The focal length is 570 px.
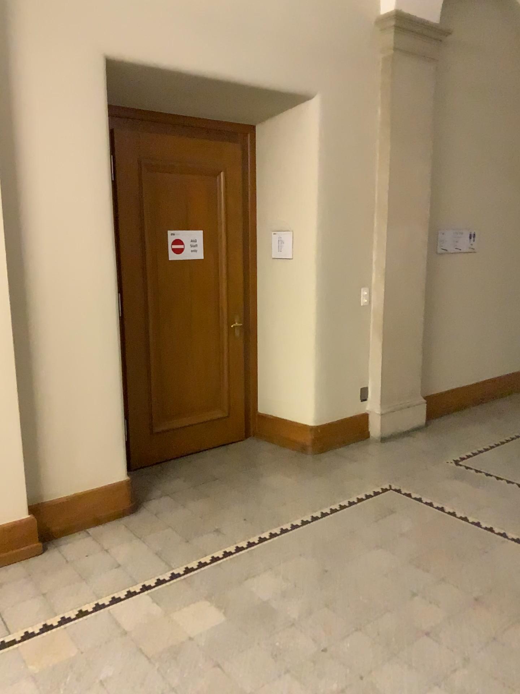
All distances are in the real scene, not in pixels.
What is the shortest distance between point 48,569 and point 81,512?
0.45 metres

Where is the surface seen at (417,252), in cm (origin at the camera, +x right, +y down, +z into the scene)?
(133, -73, 481)

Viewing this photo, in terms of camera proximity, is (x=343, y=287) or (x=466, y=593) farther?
(x=343, y=287)

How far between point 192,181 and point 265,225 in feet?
2.27

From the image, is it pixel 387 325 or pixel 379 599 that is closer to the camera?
pixel 379 599

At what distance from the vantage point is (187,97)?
3.77 m

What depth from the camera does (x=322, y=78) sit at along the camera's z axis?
4.07m

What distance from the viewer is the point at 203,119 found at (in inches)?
164

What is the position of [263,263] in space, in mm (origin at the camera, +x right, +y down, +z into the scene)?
(31, -617, 4637)

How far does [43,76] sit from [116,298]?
1230mm

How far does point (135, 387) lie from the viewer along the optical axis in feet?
13.5

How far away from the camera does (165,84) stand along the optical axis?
3.47 meters

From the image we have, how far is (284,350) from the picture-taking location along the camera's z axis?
4590 millimetres

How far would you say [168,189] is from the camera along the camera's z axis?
4078mm

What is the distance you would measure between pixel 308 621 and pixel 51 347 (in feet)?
6.26

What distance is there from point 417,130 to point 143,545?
371cm

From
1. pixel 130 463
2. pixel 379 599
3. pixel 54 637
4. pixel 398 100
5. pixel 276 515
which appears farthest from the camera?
pixel 398 100

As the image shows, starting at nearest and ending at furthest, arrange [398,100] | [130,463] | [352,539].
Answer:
[352,539]
[130,463]
[398,100]

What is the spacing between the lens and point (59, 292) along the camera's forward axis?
10.3ft

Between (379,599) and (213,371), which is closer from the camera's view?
(379,599)

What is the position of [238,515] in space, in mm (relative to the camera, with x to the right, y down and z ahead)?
(-126, 1077, 3521)

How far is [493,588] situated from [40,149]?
313cm

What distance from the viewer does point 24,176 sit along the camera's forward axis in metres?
2.94
